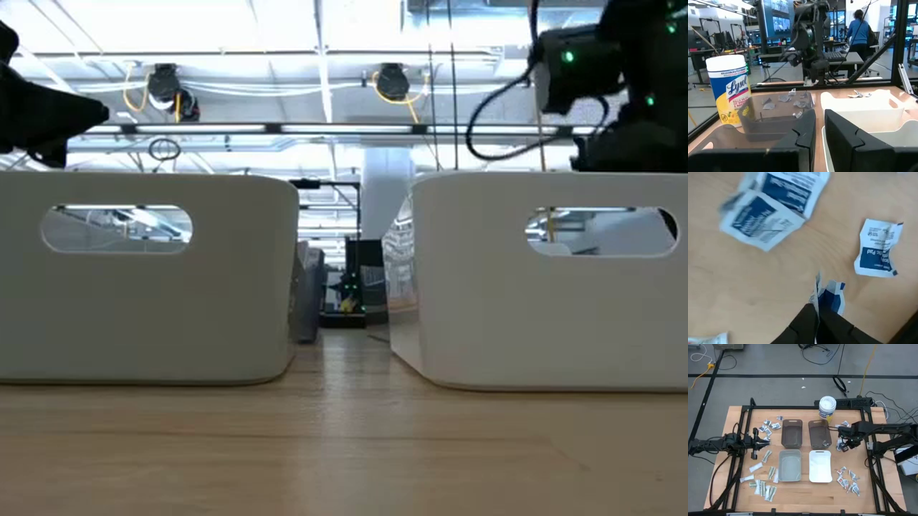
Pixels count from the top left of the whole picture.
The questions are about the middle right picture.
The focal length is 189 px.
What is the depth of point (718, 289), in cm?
18.5
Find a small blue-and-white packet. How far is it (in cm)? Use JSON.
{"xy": [829, 298], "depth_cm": 11.3}
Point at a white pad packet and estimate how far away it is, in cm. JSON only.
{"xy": [877, 248], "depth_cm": 16.8}
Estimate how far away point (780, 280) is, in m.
0.182
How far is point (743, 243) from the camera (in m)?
0.166
